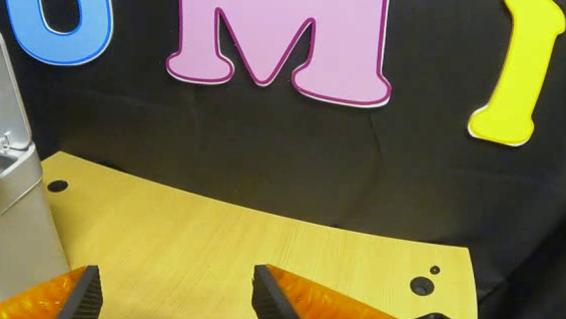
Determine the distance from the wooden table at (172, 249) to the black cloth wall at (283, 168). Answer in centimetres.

27.4 cm

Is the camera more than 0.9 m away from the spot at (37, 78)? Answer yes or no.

no

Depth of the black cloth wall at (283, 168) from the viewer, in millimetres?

608 mm

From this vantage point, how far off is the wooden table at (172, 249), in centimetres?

56.8 cm

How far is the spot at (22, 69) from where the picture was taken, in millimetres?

534 mm

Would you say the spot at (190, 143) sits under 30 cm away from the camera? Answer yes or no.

no

